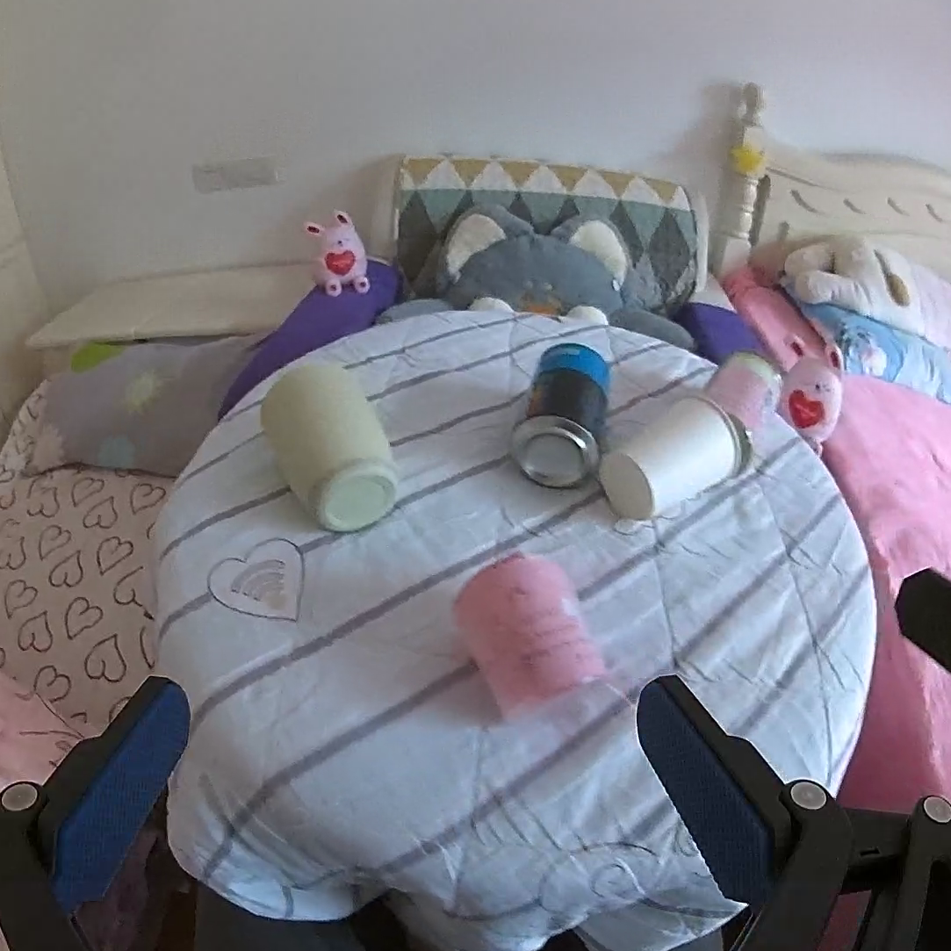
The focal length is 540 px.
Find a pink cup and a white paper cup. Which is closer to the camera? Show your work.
Pink cup: pixel (531, 646), depth ≈ 23.5 cm
White paper cup: pixel (692, 449), depth ≈ 32.7 cm
Comparison: 23.5 < 32.7
Answer: pink cup
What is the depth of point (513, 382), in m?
0.478
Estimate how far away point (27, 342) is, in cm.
128.3
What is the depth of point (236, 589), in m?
0.324
